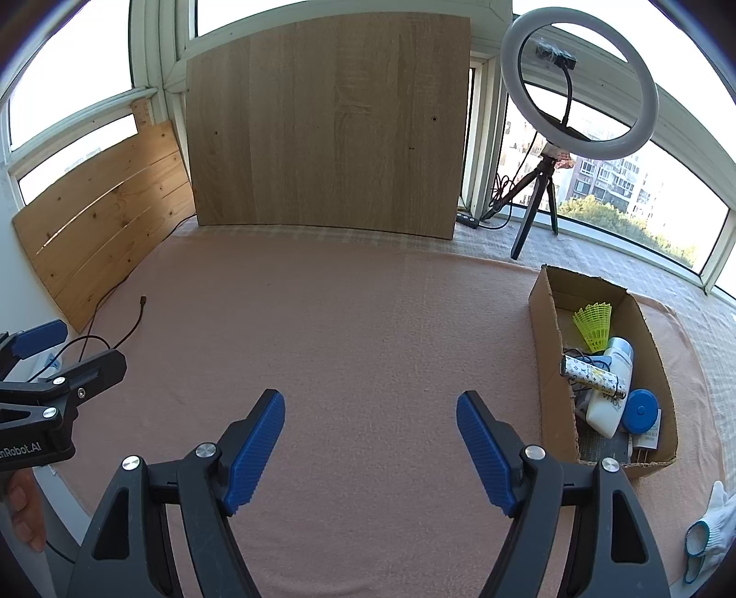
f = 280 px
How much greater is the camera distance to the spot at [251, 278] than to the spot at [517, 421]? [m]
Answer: 0.160
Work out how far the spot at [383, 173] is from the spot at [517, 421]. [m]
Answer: 0.407
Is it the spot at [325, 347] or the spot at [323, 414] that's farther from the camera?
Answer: spot at [325, 347]
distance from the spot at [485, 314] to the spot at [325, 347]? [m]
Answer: 0.204
